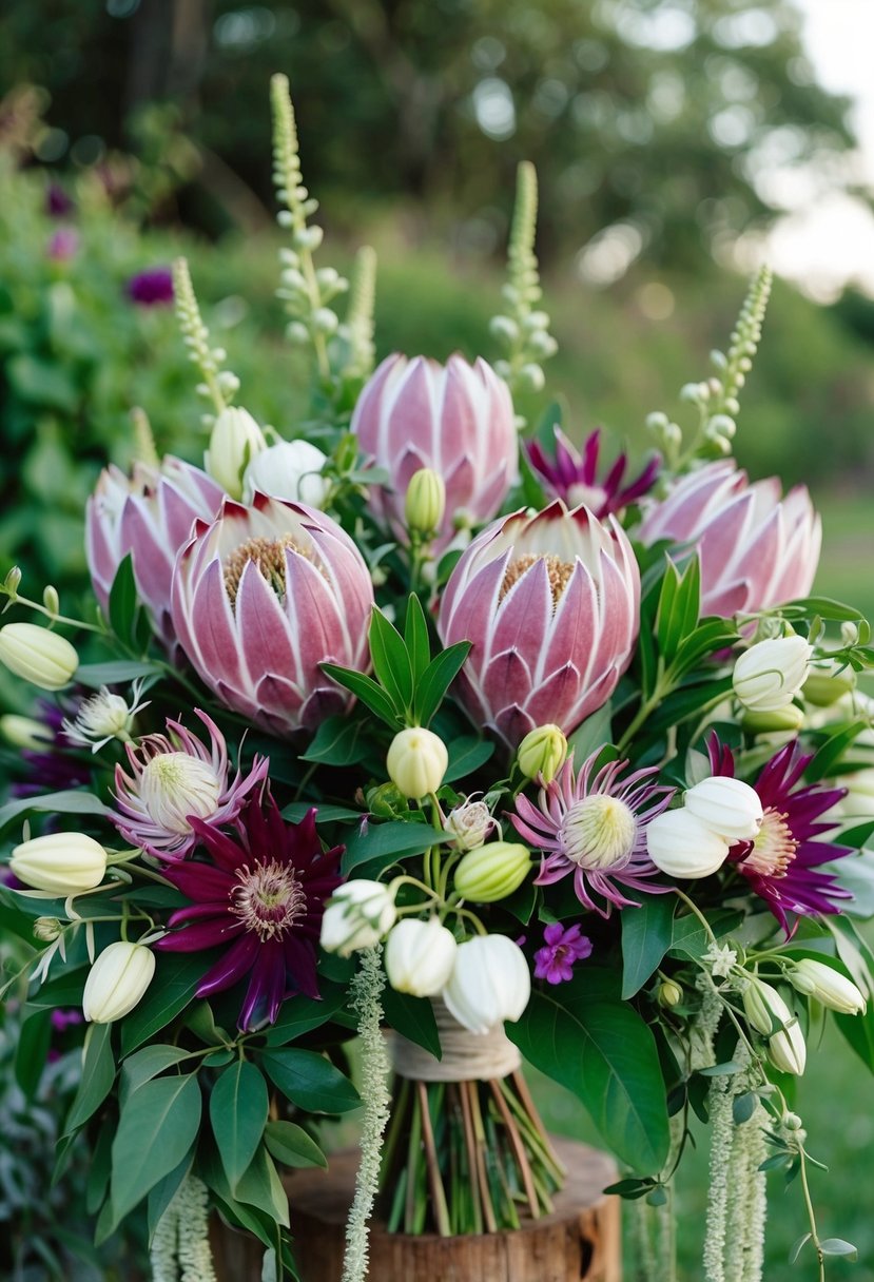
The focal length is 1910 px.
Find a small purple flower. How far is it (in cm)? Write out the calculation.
Position in the image: (584, 474)
Edges: (528, 458), (647, 491)
Size in pixels = √((647 − 528)² + (491 − 458)²) = 123 px
Physical size ≈ 7.6 cm
Depth = focal length × physical size ÷ size in pixels = 1910 × 7.6 ÷ 123 = 118.0 cm
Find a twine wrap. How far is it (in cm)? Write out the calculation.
Position in the image: (457, 1054)
Edges: (390, 1052), (521, 1055)
Size in pixels = √((521 − 390)² + (1055 − 1052)²) = 131 px
Physical size ≈ 8.0 cm
Depth = focal length × physical size ÷ size in pixels = 1910 × 8.0 ÷ 131 = 116.6 cm
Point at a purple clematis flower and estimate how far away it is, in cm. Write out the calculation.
Position in the image: (255, 908)
Edges: (243, 1028), (271, 797)
Size in pixels = √((271 − 243)² + (1028 − 797)²) = 233 px
Physical size ≈ 12.1 cm
Depth = focal length × physical size ÷ size in pixels = 1910 × 12.1 ÷ 233 = 99.2 cm
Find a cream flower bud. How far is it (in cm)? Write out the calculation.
Position in the image: (60, 862)
Edges: (10, 861), (105, 862)
Size in pixels = √((105 − 10)² + (862 − 861)²) = 95 px
Physical size ≈ 4.8 cm
Depth = focal length × physical size ÷ size in pixels = 1910 × 4.8 ÷ 95 = 96.5 cm
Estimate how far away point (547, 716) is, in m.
1.022
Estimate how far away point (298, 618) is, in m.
0.995
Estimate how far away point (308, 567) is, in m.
0.988
